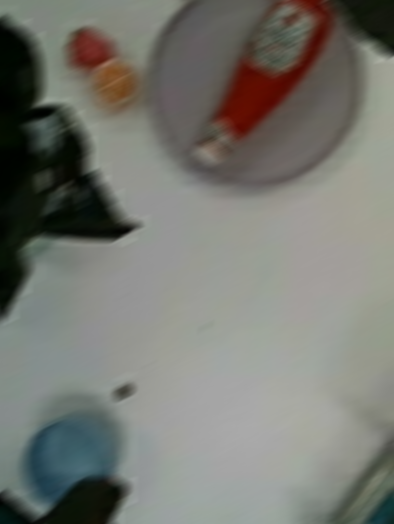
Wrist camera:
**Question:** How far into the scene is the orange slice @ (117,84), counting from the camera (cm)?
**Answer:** 54.9

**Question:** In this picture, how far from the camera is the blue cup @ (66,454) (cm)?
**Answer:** 59.3

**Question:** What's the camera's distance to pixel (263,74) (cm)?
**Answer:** 52.0

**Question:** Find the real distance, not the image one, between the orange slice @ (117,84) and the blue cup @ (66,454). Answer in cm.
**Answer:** 42.4

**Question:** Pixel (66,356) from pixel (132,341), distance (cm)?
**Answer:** 7.8

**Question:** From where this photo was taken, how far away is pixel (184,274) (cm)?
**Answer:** 61.2

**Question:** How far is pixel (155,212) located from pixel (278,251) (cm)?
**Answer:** 15.6

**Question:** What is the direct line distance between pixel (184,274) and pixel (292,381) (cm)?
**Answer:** 18.5

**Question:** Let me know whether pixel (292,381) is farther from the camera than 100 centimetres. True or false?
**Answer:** false

